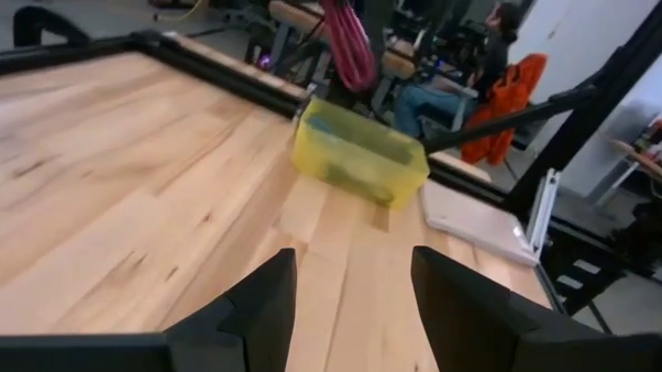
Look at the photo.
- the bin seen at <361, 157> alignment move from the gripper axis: 0.041 m to the right and 0.051 m down
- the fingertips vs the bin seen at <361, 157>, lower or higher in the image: lower
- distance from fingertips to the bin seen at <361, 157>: 0.372 m
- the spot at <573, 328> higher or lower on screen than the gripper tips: lower
